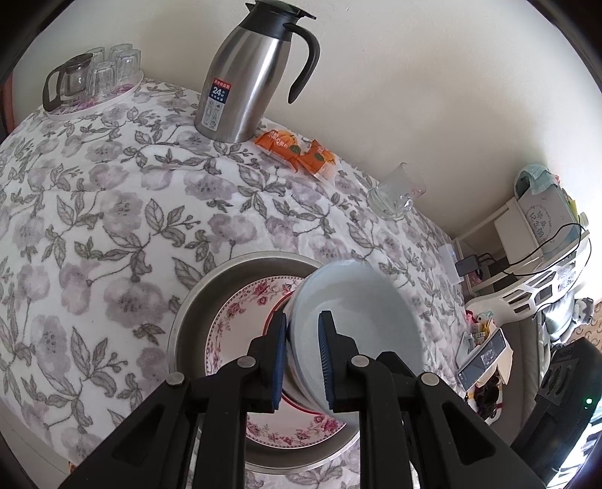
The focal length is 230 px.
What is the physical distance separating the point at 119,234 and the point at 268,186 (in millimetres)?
236

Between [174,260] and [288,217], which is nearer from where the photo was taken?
[174,260]

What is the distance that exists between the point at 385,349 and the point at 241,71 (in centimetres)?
39.5

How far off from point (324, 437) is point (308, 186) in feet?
1.263

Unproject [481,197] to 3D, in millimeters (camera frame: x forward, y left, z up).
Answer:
(546, -575, 195)

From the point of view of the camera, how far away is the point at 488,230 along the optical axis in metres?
0.608

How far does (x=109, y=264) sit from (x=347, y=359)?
0.885ft

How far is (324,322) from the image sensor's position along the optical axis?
0.336 ft

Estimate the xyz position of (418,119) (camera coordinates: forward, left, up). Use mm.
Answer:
(422, -281, 330)

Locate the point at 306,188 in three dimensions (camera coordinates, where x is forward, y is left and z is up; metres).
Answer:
(0.383, -0.011, 0.120)

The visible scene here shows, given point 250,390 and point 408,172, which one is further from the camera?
point 408,172

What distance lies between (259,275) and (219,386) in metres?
0.171

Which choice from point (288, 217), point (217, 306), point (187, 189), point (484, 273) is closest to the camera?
point (217, 306)

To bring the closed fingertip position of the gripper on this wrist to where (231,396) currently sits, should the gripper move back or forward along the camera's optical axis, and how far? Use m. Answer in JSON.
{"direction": "back", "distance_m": 0.072}

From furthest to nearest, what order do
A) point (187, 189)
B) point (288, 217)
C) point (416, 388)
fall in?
point (288, 217) > point (187, 189) > point (416, 388)

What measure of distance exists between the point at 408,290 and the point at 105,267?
0.488m

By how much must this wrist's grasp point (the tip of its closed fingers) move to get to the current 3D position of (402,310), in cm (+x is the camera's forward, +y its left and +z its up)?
(2.3, -7.4, -0.3)

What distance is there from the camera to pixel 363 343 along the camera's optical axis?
153mm

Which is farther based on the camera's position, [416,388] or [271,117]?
[271,117]

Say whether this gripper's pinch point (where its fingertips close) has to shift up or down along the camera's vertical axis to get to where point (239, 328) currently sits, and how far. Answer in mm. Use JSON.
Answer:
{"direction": "down", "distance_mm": 34}

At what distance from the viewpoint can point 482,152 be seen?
0.430 m

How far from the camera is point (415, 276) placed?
1.480ft

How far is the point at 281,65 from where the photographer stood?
0.277 m

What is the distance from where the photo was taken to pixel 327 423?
0.644 feet

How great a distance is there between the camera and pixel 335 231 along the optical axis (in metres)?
0.392

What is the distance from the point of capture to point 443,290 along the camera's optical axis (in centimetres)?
49.6

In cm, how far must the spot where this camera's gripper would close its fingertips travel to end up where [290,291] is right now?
12.3
